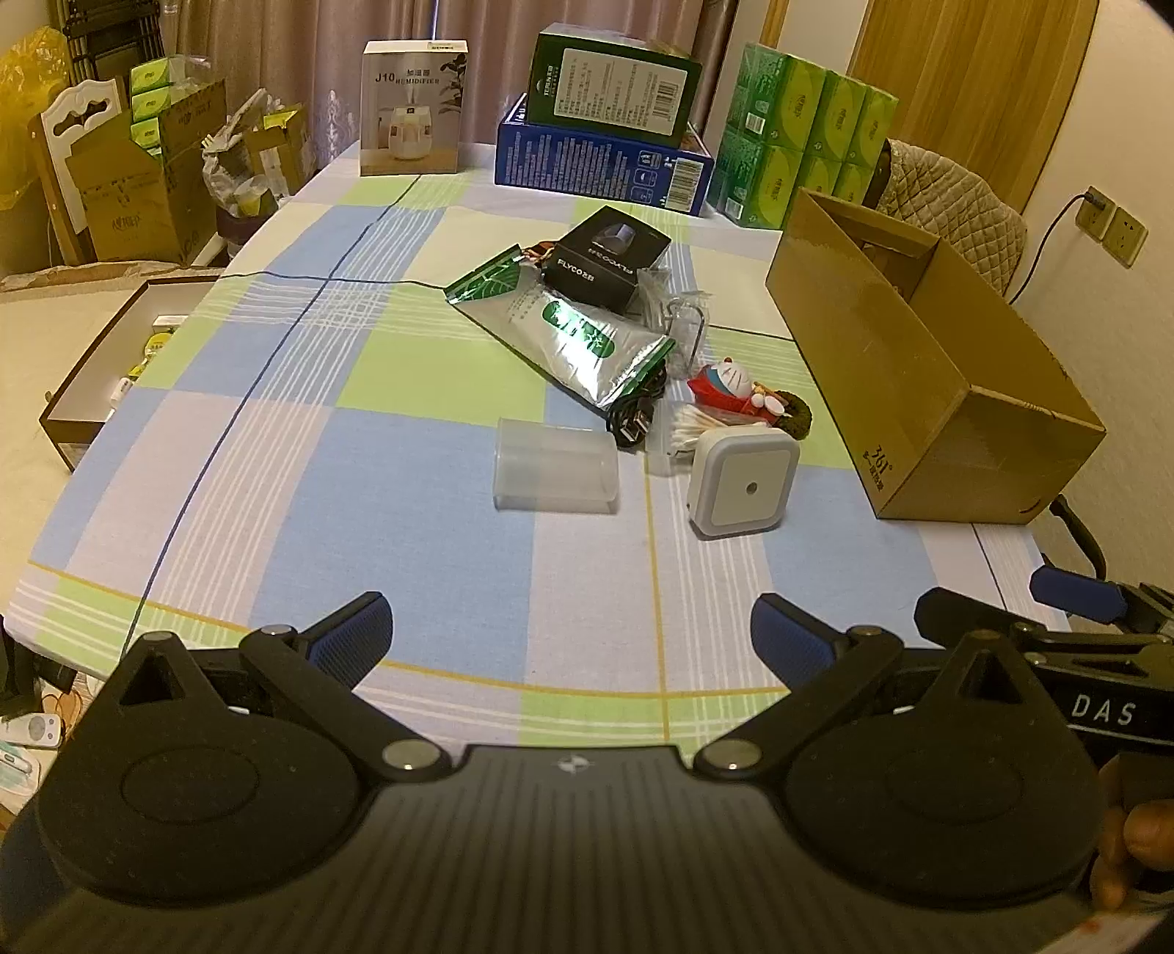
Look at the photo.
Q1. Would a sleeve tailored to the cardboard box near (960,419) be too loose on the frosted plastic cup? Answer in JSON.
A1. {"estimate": "yes"}

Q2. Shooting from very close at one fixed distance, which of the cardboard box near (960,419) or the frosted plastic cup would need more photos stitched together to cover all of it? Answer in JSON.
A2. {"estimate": "the cardboard box"}

